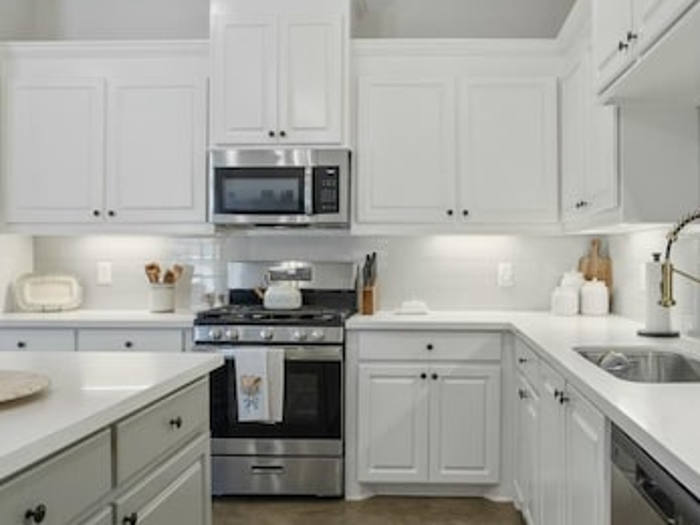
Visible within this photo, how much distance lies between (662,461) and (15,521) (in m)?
1.06

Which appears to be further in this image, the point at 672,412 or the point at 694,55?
the point at 694,55

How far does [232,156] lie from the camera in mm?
3480

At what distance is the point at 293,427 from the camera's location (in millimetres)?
3204

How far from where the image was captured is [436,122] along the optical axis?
3398 mm

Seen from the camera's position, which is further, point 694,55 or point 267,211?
point 267,211

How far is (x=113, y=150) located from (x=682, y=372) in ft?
10.1

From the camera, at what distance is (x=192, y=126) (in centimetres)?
365

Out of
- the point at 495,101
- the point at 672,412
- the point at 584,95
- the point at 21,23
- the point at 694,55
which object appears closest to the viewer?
the point at 672,412

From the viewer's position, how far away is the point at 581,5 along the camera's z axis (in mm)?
2702

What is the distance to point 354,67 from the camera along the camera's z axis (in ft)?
11.4

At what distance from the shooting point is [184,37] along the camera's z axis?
405 centimetres

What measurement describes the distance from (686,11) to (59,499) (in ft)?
5.39

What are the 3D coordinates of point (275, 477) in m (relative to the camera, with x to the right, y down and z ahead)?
(-0.35, 1.05, 3.21)

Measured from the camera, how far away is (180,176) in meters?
3.65

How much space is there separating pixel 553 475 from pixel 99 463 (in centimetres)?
132

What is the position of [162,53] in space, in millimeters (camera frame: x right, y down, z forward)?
(-982, -1115, 3683)

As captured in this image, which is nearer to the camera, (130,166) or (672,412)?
(672,412)

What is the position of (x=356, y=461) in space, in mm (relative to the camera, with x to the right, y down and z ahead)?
(40, 982, 3197)

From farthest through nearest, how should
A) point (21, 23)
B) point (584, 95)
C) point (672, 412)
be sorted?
1. point (21, 23)
2. point (584, 95)
3. point (672, 412)

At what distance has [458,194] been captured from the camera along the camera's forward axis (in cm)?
339

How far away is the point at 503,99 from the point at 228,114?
1.42 meters

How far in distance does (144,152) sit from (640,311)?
2709mm
